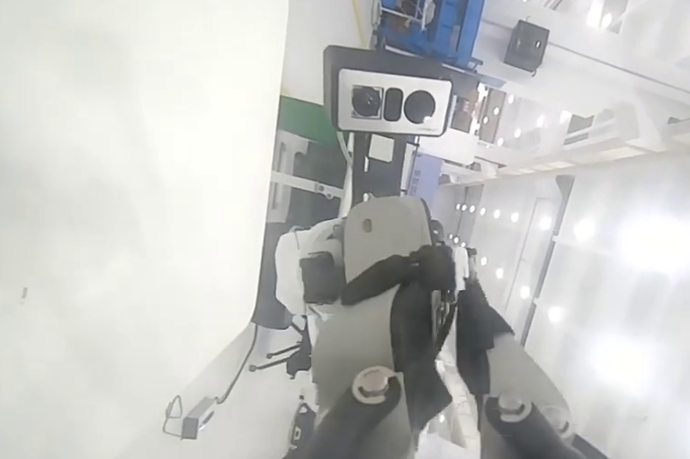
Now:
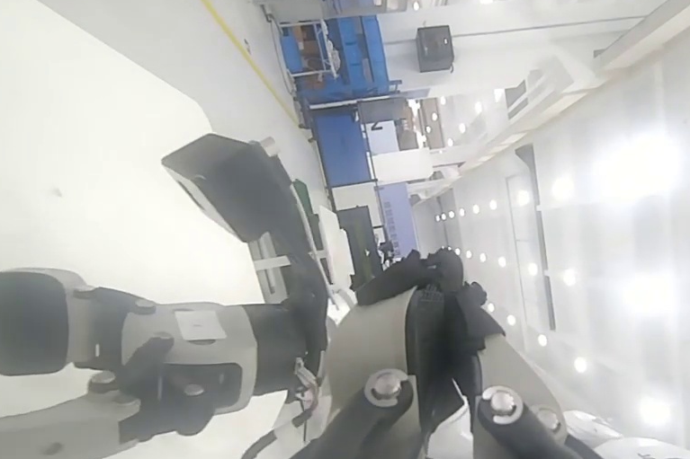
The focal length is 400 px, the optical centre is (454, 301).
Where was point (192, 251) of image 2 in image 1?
[211, 134]
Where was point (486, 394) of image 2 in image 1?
moved
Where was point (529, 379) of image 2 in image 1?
moved
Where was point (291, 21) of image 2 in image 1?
out of view
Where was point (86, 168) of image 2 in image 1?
out of view
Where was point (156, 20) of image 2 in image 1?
out of view
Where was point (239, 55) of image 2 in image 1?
out of view
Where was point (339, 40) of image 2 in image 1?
out of view
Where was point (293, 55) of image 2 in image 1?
out of view
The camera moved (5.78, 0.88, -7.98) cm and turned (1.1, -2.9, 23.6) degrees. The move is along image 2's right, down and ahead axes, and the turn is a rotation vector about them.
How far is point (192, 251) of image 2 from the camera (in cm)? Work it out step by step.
In image 1: (211, 134)
Lens distortion: small
Corrected for the turn = (211, 134) rotated by (-1.1, 2.9, -23.6) degrees = (196, 251)
Shift in x = 196 - 192 = 4 px, too small to triangulate
Depth ≈ 57.8 cm
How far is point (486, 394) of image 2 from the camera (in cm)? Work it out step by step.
In image 1: it moved, so can't triangulate
Depth ≈ 9.2 cm
